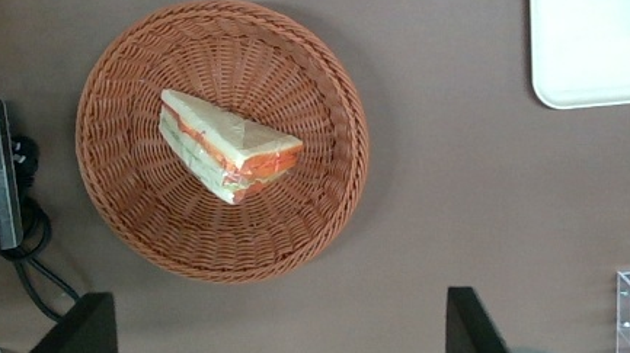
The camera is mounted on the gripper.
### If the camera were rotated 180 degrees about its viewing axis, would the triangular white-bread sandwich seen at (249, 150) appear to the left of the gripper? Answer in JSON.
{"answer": "no"}

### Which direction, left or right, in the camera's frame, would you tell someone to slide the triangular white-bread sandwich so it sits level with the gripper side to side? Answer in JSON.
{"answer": "right"}

